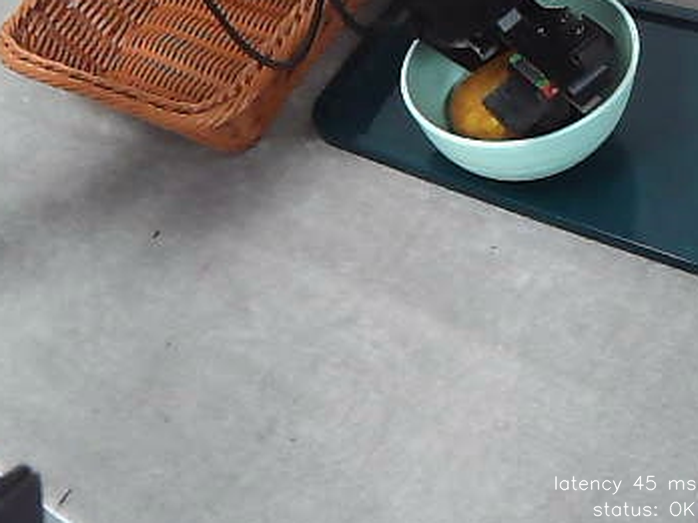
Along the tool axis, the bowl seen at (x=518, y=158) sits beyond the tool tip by 0.331 m.
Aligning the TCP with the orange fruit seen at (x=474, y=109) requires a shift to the right.
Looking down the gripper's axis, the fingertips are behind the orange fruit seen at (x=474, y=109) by 0.369 m.
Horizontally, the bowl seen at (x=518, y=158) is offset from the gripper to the right.
